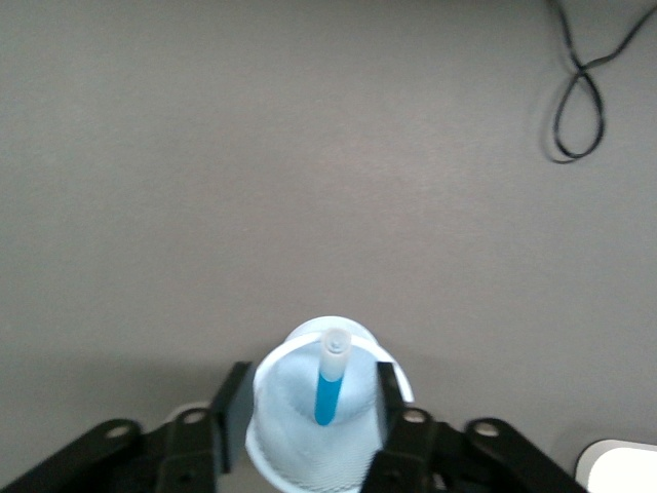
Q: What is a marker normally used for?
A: Writing or drawing
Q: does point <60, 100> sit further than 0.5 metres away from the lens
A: No
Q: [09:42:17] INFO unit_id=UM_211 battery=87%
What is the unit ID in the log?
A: UM_211
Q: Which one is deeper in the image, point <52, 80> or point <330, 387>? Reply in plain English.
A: From the camera's viewpoint, the farther of point <330, 387> and point <52, 80> is point <52, 80>.
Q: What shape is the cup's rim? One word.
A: Round
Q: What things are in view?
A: Gripper, cup, blue marker, black cable, white object
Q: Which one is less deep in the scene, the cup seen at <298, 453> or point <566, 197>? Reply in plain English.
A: Looking at the cup seen at <298, 453> and point <566, 197>, what sits nearer the lens is the cup seen at <298, 453>.
